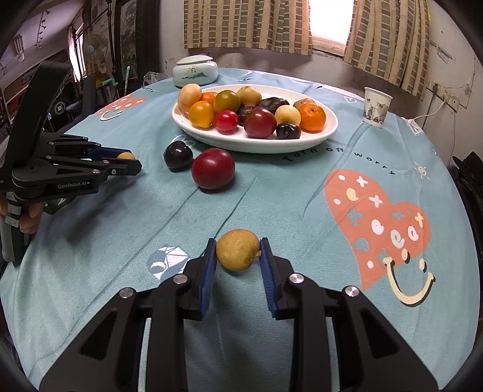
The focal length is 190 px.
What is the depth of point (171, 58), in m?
1.174
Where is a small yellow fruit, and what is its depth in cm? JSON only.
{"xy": [237, 248], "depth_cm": 10.5}
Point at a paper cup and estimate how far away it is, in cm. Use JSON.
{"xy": [378, 101], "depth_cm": 27.5}
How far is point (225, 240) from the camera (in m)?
0.110
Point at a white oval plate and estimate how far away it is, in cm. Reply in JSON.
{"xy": [238, 140], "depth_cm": 17.6}
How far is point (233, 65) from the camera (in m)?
1.020
